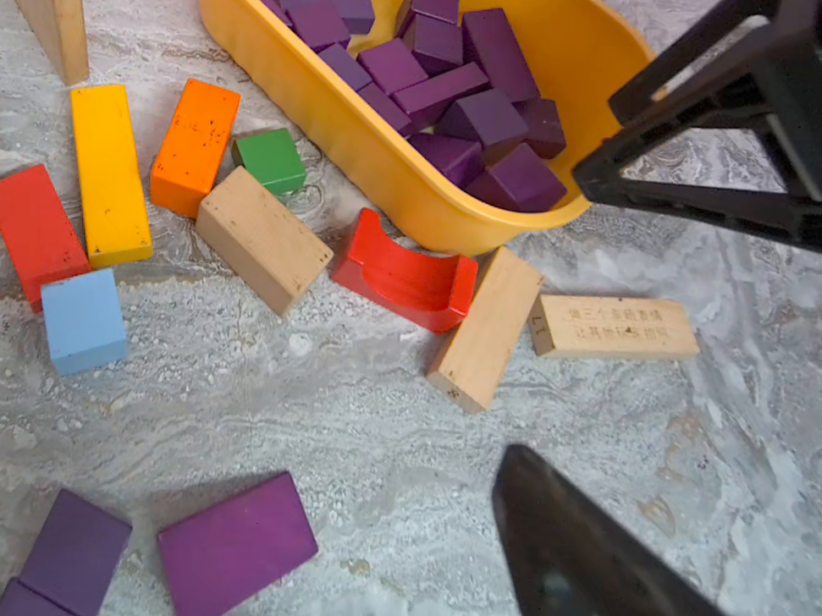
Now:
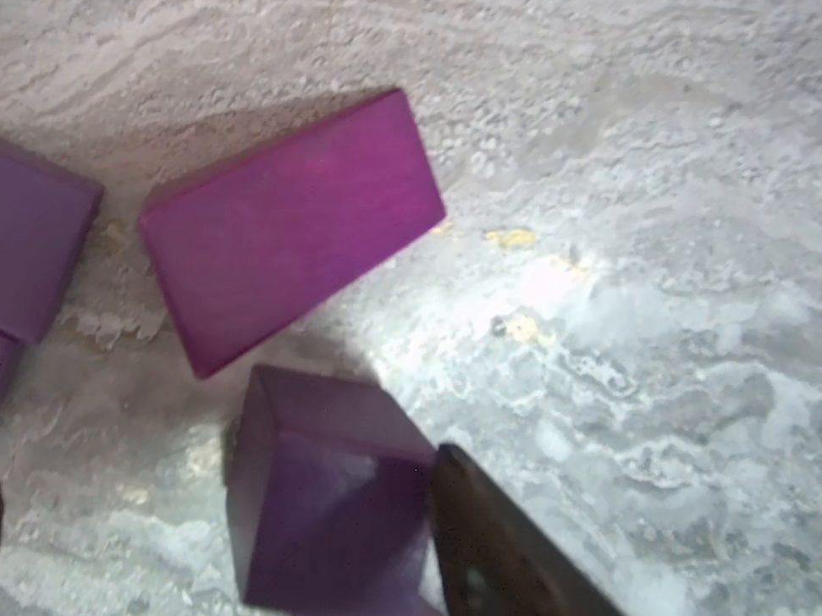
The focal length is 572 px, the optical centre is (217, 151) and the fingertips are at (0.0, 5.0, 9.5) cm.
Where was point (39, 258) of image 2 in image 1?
[100, 565]
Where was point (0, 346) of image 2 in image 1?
out of view
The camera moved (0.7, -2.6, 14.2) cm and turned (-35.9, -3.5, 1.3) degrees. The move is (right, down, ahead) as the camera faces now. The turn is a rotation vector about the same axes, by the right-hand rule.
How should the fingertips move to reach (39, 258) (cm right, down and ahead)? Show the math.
Match in image 1: (100, 565)
Lens distortion: small
Corrected for the turn = (100, 565) rotated by (35.9, 3.5, -1.3) degrees = (160, 151)
Shift in x = 160 - 39 = 121 px
Pixels from centre = 160 - 217 = -57 px
Depth = (focal length * move right - pixels from centre * move ahead) / shift = (572 * 0.7 - (-57) * 14.2) / 121 = (400.4 - (-809.4)) / 121 = 1209.8 / 121 = 10.0 cm
Right of the camera = (x - centre x) * depth / focal length = (39 - 217) * 10.0 / 572 = -3.1 cm
Down from the camera = (y - centre y) * depth / focal length = (258 - 151) * 10.0 / 572 = 1.9 cm
Offset = (right, down, depth) - fingertips = (-3.1, 1.9, 10.0) - (0.0, 5.0, 9.5) = (-3.1, -3.1, 0.5) cm
Between the fingers? no
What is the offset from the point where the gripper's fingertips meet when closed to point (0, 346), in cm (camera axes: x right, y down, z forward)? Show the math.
Match in image 1: out of view, so can't triangulate
Estimated depth: about 10.7 cm
Right of the camera: about -4.1 cm
Down from the camera: about 3.4 cm
Offset = (right, down, depth) - fingertips = (-4.1, 3.4, 10.7) - (0.0, 5.0, 9.5) = (-4.1, -1.6, 1.2) cm
Between the fingers? no
